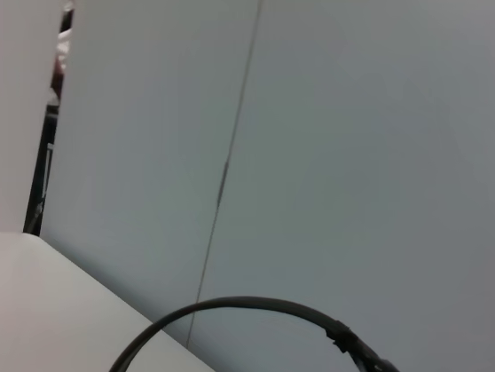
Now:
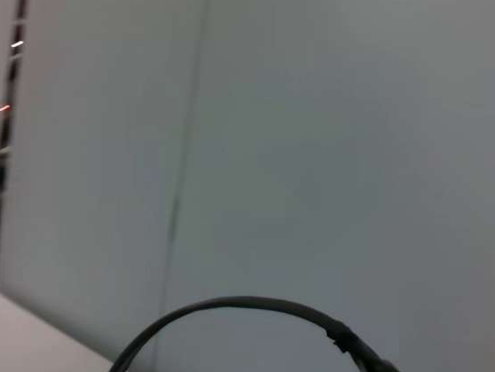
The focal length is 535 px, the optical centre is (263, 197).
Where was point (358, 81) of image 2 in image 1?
[437, 52]
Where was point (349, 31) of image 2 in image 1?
out of view
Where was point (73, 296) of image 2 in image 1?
[114, 251]
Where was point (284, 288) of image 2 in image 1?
[331, 266]
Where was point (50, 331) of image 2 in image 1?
[89, 283]
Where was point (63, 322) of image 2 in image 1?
[102, 275]
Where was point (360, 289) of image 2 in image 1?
[415, 276]
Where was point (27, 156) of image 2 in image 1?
[79, 107]
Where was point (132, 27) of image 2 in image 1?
out of view
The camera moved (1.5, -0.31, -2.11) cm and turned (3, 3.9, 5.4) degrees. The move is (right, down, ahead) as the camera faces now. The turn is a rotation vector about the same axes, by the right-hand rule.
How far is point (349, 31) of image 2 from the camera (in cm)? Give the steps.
In image 1: out of view, so can't triangulate
Estimated depth ≈ 44.8 cm
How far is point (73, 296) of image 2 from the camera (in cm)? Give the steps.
In image 1: (114, 251)
Lens distortion: small
With the camera's turn undone = (114, 251) rotated by (-3, -3.9, -5.4) degrees = (80, 297)
Parallax in x = 80 − 73 = 7 px, too small to triangulate
Estimated depth ≈ 70.3 cm
